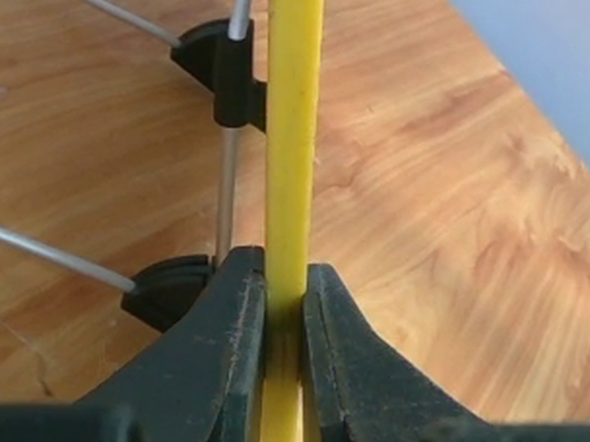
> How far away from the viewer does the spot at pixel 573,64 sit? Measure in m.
0.777 meters
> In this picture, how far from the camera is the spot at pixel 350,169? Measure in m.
0.467 meters
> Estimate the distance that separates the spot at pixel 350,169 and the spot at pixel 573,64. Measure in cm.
40.3 centimeters
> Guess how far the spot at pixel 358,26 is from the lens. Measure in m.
0.585 meters
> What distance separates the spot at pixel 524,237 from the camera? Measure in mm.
570 millimeters
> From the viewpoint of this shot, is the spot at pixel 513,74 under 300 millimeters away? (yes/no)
no
